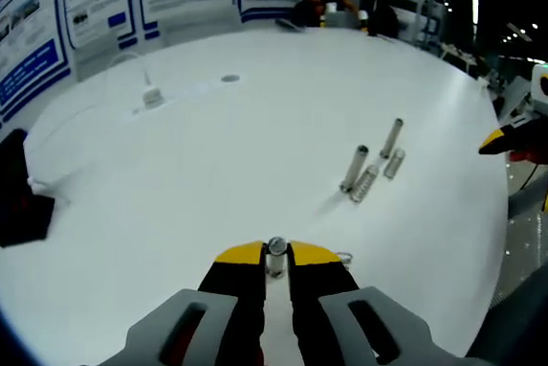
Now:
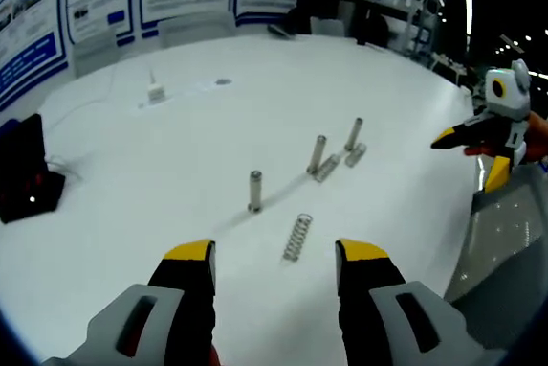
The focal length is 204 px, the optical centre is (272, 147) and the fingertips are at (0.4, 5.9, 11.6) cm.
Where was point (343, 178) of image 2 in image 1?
[383, 193]
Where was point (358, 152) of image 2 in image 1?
[396, 160]
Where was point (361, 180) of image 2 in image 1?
[403, 193]
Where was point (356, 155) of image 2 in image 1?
[395, 164]
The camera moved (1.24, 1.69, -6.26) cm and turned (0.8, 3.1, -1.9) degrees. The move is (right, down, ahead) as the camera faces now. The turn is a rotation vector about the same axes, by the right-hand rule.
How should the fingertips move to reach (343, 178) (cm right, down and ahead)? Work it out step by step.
In image 1: (383, 193)
Lens distortion: too large to triangulate
Estimated depth ≈ 26.7 cm
Right of the camera ≈ 9.9 cm
Down from the camera ≈ 4.3 cm
Offset = (right, down, depth) − fingertips = (9.9, 4.3, 26.7) − (0.4, 5.9, 11.6) = (9.5, -1.6, 15.1) cm
If I closed now, would that point be between the fingertips? no
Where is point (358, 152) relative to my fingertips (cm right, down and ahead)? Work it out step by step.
In image 1: (396, 160)
Lens distortion: too large to triangulate
Estimated depth ≈ 29.9 cm
Right of the camera ≈ 13.5 cm
Down from the camera ≈ 0.8 cm
Offset = (right, down, depth) − fingertips = (13.5, 0.8, 29.9) − (0.4, 5.9, 11.6) = (13.1, -5.1, 18.3) cm
If I closed now, would that point be between the fingertips? no
